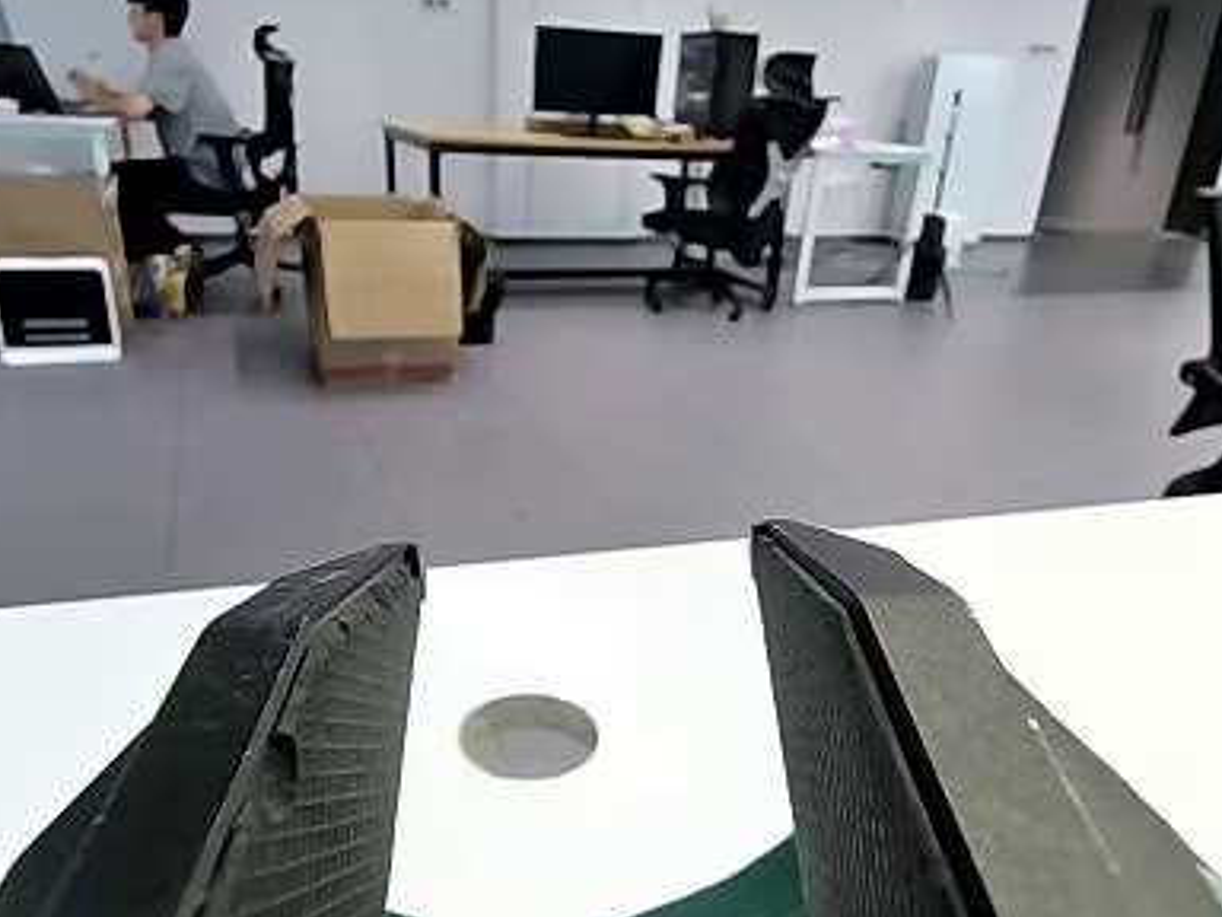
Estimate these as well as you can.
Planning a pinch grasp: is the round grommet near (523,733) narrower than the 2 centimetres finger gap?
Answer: No.
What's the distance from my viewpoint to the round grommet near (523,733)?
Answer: Approximately 0.382 metres.
